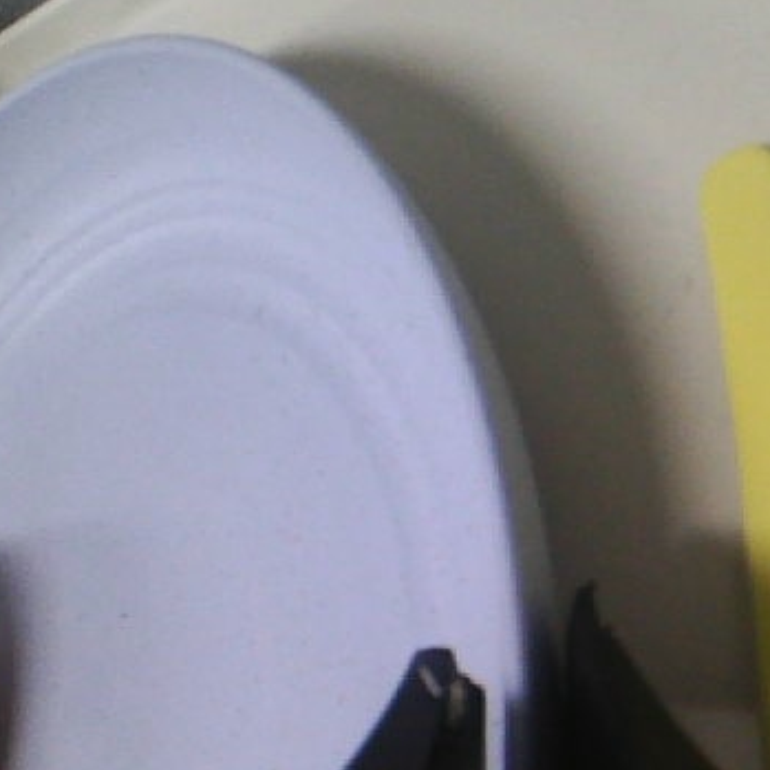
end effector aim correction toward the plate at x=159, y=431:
left: 2.5 in, up: 0.1 in
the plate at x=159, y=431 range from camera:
7.5 in
